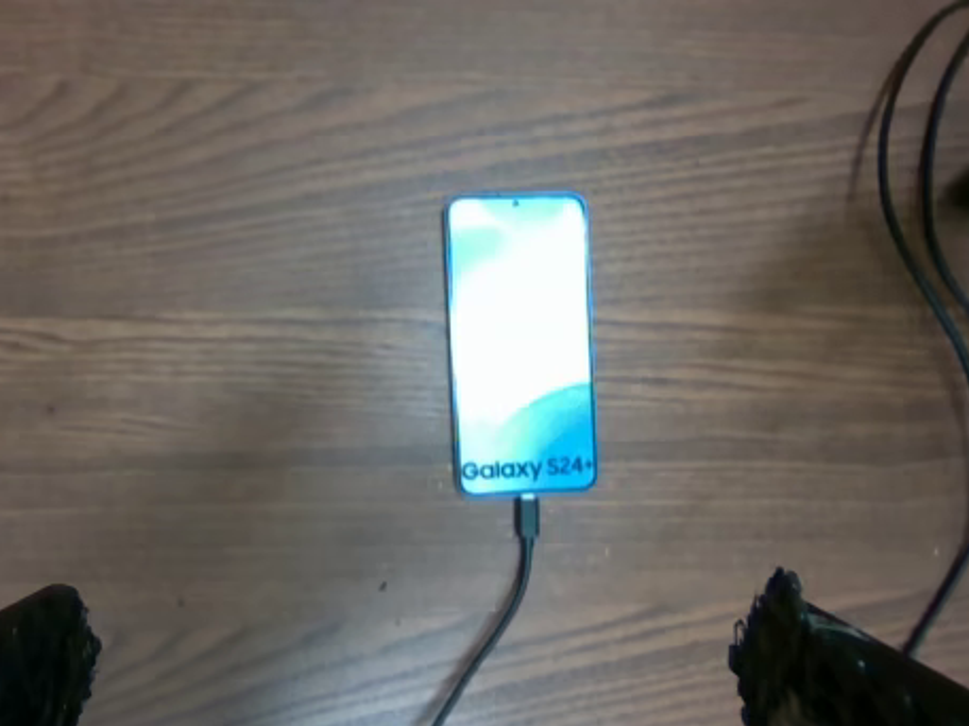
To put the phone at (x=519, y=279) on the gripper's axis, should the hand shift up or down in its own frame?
Down.
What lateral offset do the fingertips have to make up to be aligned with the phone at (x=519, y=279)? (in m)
0.05m to the right.
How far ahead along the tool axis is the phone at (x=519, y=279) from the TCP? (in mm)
280mm.
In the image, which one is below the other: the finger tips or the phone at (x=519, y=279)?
The finger tips.
